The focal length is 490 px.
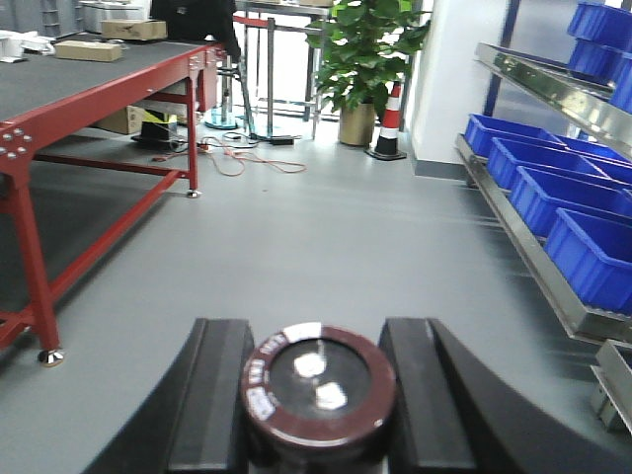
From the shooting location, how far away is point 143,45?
2439mm

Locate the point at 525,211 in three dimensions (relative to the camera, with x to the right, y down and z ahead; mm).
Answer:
(802, -34, 1881)

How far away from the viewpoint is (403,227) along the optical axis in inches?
98.83

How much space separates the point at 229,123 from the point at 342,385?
3.792m

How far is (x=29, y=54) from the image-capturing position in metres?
2.041

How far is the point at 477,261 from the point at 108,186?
6.538 ft

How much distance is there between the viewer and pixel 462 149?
2.750 metres

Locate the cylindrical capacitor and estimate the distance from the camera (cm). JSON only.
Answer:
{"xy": [317, 380], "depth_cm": 9.5}

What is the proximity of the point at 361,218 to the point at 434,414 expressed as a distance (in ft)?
8.176

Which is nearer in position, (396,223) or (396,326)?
(396,326)

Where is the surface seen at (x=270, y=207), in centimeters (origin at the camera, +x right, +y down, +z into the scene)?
(-24.4, -6.9, 262.0)

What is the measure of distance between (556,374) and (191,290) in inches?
53.08

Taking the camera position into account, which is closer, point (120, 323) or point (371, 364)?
point (371, 364)

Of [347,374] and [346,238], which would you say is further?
[346,238]

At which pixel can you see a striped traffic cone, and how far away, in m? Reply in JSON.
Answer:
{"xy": [390, 123], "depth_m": 3.317}

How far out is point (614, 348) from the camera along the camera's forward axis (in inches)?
51.32

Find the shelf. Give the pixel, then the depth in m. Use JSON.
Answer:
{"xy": [540, 268], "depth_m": 1.661}

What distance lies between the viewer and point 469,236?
247.9 centimetres

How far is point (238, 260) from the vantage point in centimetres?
214.7

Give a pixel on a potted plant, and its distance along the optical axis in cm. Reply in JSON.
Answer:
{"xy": [365, 43], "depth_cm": 327.4}

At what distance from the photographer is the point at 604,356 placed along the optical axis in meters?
1.334
